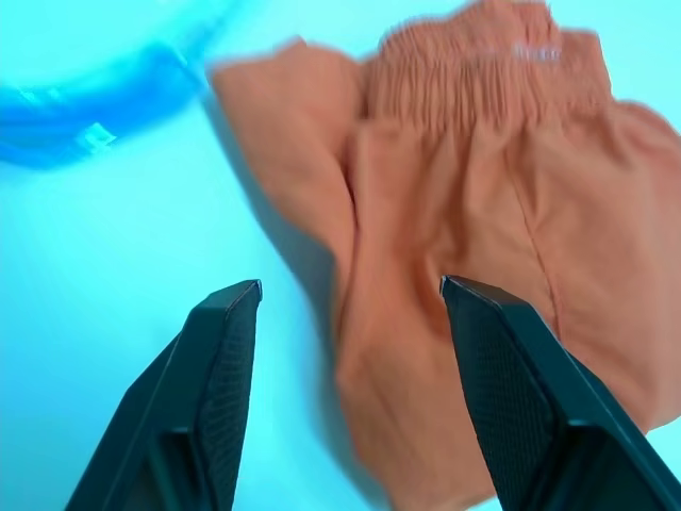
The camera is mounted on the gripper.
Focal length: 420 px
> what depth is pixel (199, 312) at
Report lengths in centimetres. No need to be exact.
8
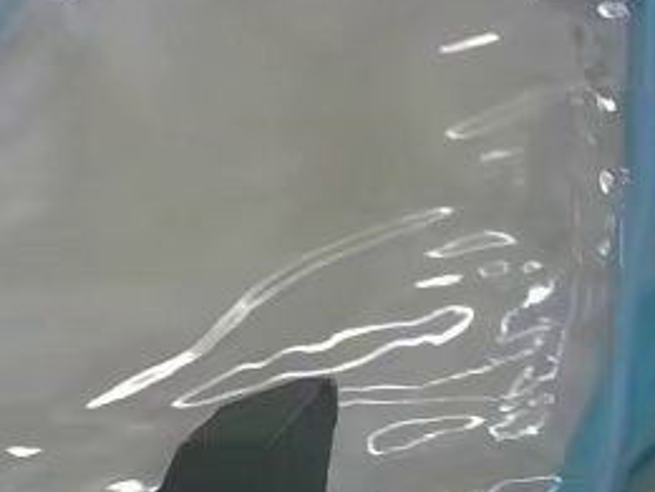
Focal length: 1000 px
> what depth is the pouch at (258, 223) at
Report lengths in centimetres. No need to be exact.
26
